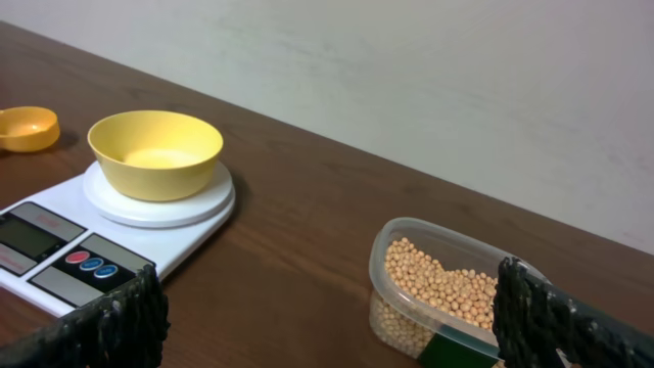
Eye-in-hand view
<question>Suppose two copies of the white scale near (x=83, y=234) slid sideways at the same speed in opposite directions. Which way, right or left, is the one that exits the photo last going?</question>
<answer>right</answer>
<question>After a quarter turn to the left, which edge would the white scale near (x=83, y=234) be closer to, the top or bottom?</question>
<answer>bottom</answer>
